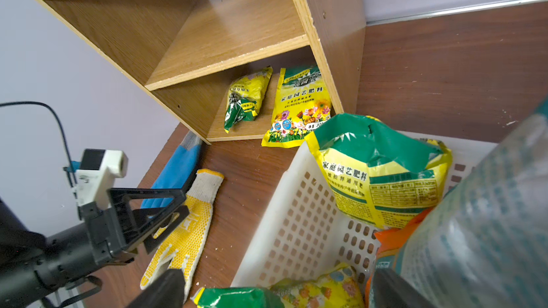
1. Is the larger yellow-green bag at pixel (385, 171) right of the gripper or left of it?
right
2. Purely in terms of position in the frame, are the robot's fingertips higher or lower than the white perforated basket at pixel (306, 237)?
lower
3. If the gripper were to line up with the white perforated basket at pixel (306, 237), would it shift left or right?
right
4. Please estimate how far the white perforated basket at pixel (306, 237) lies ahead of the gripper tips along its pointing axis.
approximately 121 millimetres
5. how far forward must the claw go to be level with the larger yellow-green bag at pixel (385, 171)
approximately 92 millimetres
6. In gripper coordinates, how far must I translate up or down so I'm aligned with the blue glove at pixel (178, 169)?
157 millimetres down
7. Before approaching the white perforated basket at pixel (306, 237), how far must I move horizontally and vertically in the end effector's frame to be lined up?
44 millimetres to the right, 99 millimetres down
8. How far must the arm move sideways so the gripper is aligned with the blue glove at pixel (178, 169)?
193 millimetres to the left
